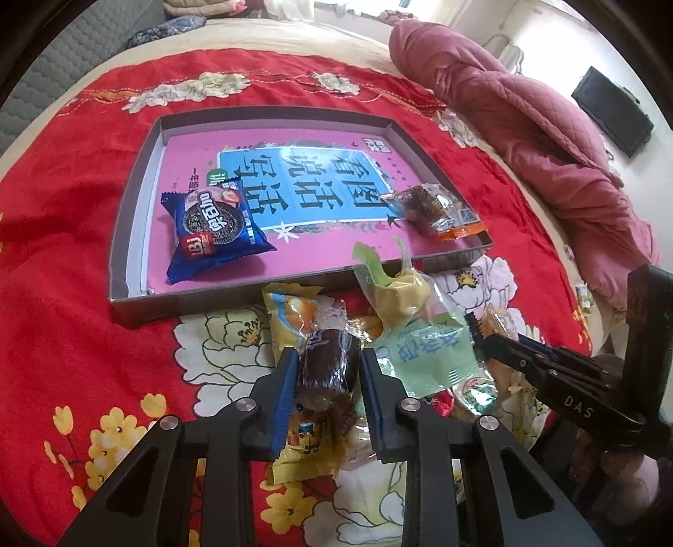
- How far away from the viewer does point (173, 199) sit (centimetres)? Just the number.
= 15.0
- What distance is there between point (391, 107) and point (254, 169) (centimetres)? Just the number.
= 31.5
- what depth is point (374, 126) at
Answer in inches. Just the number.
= 11.8
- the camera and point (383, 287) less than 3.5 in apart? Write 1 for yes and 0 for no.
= 0
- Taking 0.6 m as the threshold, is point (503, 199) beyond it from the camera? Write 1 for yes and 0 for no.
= 0
